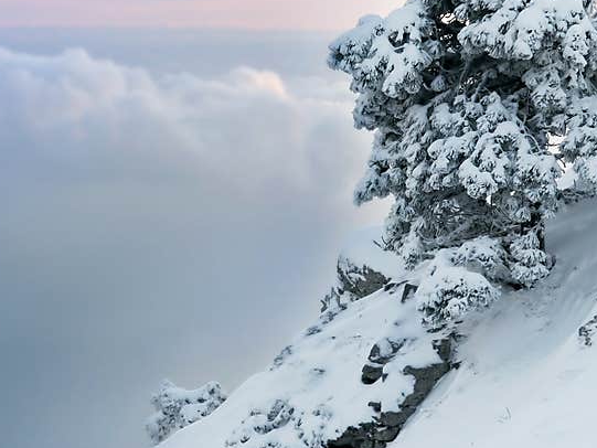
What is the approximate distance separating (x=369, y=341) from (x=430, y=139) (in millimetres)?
5950

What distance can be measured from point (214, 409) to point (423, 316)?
45.6 feet

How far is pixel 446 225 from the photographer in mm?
28415

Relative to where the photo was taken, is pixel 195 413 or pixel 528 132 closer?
pixel 528 132

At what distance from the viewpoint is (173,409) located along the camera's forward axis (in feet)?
141

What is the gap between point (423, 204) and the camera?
27613mm

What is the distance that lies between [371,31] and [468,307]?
24.0 feet

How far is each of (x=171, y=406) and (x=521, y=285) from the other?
18675 mm

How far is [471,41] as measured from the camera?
86.9ft

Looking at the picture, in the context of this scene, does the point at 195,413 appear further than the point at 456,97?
Yes

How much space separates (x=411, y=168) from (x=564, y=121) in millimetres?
3814

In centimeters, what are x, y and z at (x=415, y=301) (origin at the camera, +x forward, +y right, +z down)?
(2853, 293, 194)

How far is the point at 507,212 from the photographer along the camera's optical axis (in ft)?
89.1

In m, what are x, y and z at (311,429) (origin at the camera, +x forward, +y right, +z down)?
(26.94, 0.31, 4.85)

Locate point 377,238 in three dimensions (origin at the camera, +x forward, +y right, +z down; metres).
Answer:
(40.34, 2.82, 0.53)

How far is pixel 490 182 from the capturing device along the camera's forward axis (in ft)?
84.8

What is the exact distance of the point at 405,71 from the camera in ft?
88.4

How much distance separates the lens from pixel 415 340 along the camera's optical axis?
92.9 ft

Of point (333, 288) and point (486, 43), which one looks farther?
point (333, 288)

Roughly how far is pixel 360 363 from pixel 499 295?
449 centimetres

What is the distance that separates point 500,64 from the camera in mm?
27576
